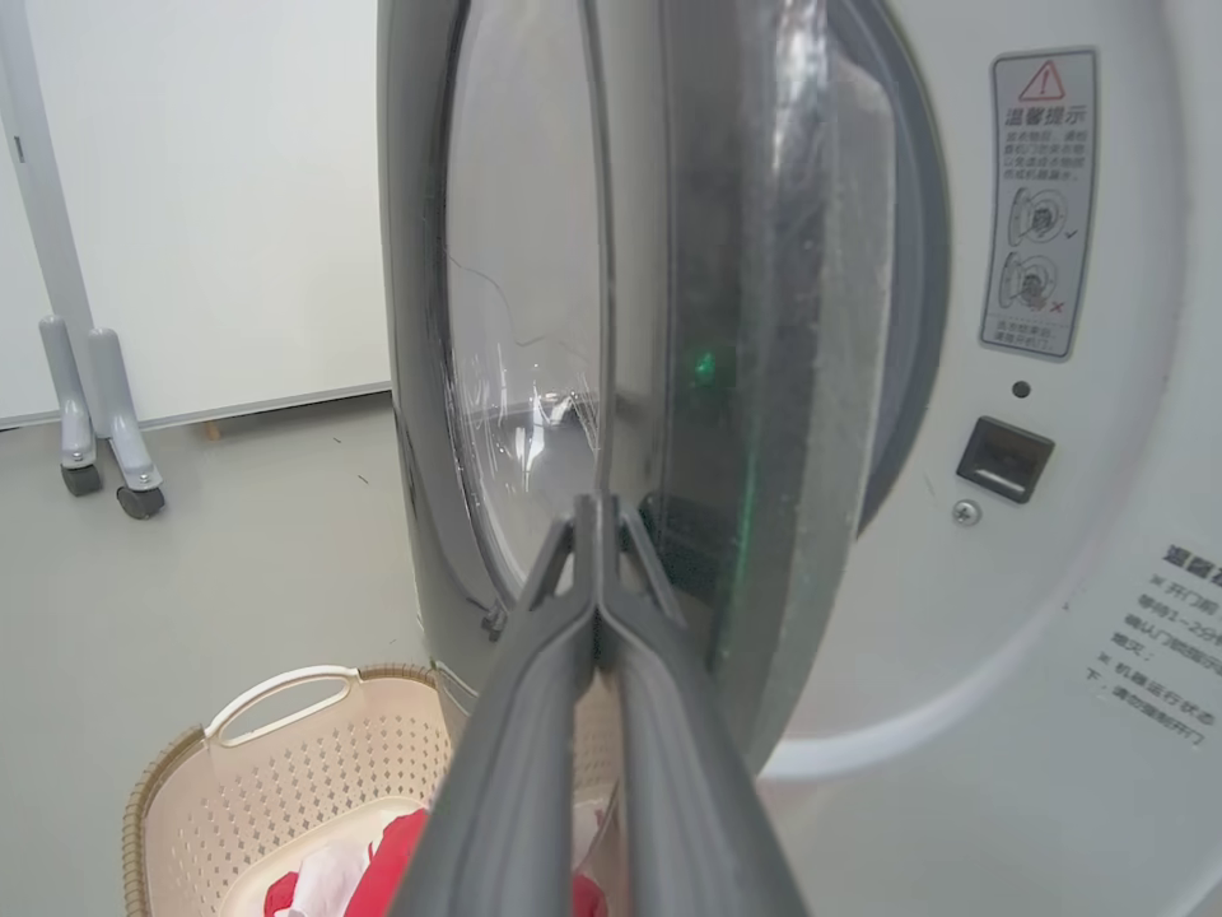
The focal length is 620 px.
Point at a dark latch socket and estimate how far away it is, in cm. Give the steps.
Position in the image: (1002, 460)
Endpoints: (990, 491), (1018, 428)
Span in the image = √((1018 − 990)² + (491 − 428)²) = 69 px
Actual span ≈ 1.6 cm
Distance = focal length × actual span / span in the image = 620 × 1.6 / 69 = 14.4 cm
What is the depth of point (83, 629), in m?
0.674
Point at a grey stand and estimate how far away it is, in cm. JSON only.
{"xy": [97, 419], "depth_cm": 94.2}
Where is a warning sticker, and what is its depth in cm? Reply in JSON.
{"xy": [1036, 204], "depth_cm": 13.2}
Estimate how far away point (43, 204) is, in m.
0.817
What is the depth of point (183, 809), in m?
0.393
